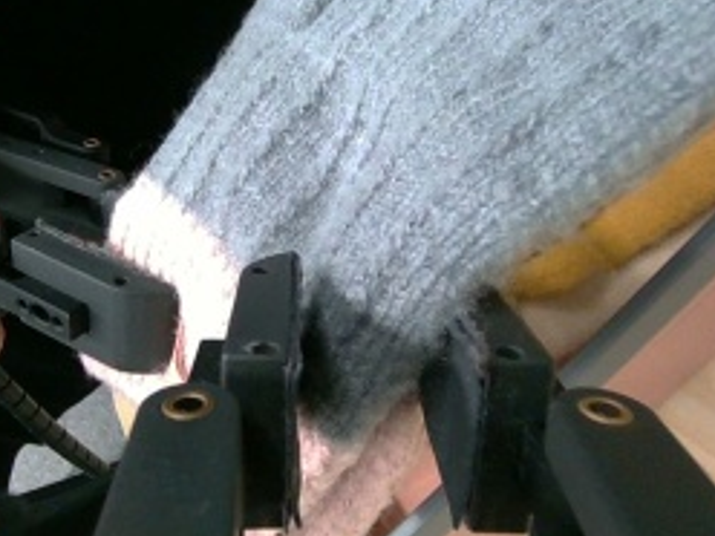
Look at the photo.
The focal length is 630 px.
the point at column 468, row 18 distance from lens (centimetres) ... 10
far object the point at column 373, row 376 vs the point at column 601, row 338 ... point at column 601, row 338
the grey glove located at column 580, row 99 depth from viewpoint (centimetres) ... 8
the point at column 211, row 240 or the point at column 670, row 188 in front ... point at column 211, row 240
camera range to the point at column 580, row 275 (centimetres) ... 22
